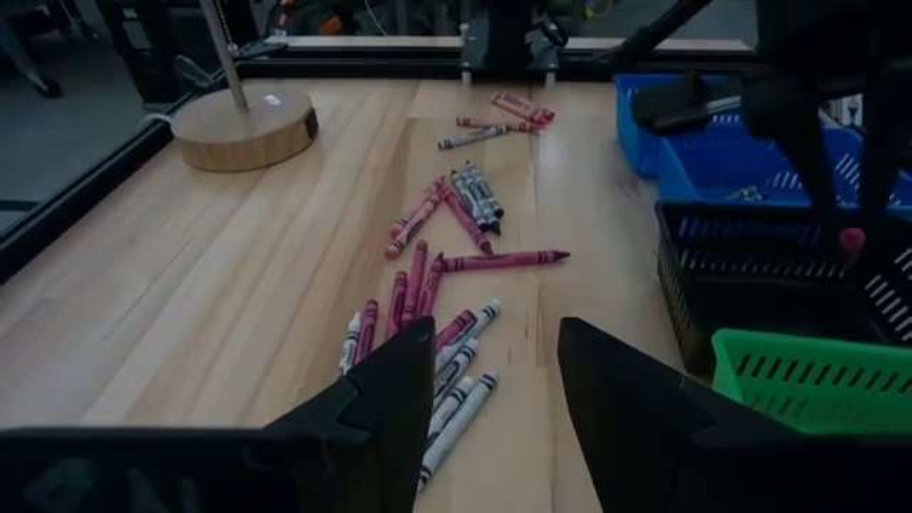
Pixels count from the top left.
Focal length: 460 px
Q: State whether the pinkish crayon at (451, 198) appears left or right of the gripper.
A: My answer: left.
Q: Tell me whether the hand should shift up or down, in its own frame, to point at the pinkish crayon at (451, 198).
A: Shift down.
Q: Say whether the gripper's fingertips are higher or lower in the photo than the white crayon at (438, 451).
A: In the photo, the gripper's fingertips appear higher than the white crayon at (438, 451).
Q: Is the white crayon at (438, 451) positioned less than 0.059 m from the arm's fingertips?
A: No
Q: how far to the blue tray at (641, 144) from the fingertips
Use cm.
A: The blue tray at (641, 144) is 35.0 cm away.
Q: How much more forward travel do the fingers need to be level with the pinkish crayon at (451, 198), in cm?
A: That'd be 29.0 cm.
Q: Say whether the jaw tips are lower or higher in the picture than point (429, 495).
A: The jaw tips are higher in the picture.
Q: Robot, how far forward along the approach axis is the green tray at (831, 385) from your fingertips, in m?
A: 0.090 m along the approach axis.
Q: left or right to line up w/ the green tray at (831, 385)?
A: The green tray at (831, 385)? right.
